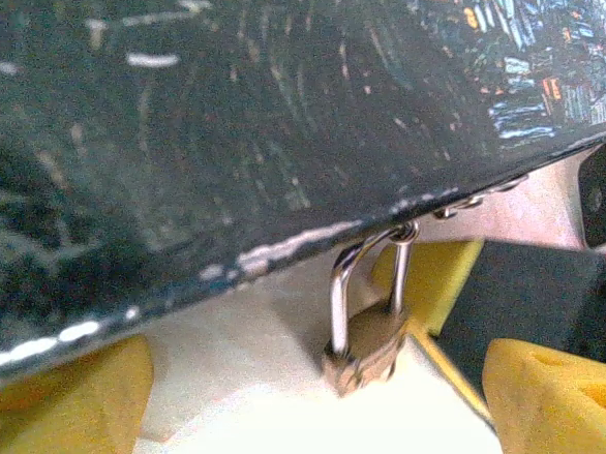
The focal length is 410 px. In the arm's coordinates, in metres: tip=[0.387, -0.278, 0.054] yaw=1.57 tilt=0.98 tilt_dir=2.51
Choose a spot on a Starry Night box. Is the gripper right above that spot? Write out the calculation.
Starry Night box: at (250, 113)
Spot straight below the gripper: (234, 349)
Error right in the image ≈ -0.042 m (measured in the arm's xy plane; from this camera angle, the point appears right of the landing spot)
Error up in the image ≈ 0.032 m
Image right, in the arm's axes = (cos(yaw), sin(yaw)) = (cos(1.57), sin(1.57)) = (0.001, 1.000)
Image up, in the arm's axes = (-sin(yaw), cos(yaw)) = (-1.000, 0.001)
Move = error right · image right + error up · image up = -0.042 · (0.001, 1.000) + 0.032 · (-1.000, 0.001) = (-0.032, -0.042) m
Goal = tip + move = (0.387, -0.278) + (-0.032, -0.042) = (0.355, -0.320) m
Length of the move = √((-0.032)² + (-0.042)²) = 0.053 m
Lined up (within 0.02 m)? 0.053 ≥ 0.02, so no
